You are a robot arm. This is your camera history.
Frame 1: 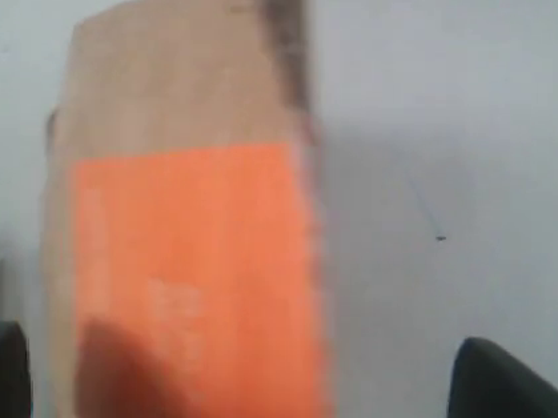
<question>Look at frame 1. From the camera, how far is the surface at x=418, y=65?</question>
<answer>267 millimetres.</answer>
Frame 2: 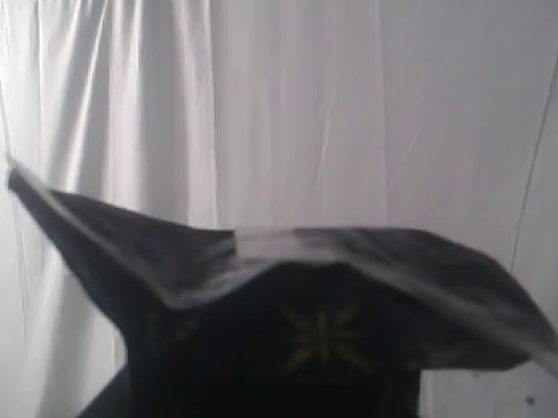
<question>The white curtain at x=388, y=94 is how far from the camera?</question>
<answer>653 millimetres.</answer>
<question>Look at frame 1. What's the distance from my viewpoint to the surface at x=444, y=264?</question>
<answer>261 millimetres.</answer>
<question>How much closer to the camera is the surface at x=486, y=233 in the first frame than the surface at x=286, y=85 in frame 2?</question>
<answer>463 millimetres.</answer>
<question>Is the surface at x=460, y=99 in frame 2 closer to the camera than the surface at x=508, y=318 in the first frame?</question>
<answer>No.</answer>
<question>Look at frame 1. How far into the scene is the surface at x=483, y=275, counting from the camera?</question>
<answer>264 millimetres.</answer>
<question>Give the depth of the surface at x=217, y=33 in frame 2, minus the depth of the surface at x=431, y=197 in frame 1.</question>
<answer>525 millimetres.</answer>
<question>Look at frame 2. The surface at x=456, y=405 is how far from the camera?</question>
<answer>656 millimetres.</answer>
